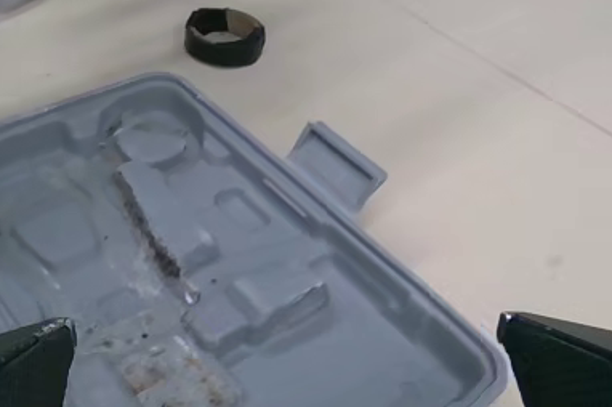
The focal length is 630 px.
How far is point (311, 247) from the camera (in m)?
0.24
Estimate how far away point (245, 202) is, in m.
0.25
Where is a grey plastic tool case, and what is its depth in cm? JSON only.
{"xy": [268, 372], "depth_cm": 20.4}
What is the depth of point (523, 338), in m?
0.09
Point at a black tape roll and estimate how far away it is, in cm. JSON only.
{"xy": [221, 36], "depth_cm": 35.1}
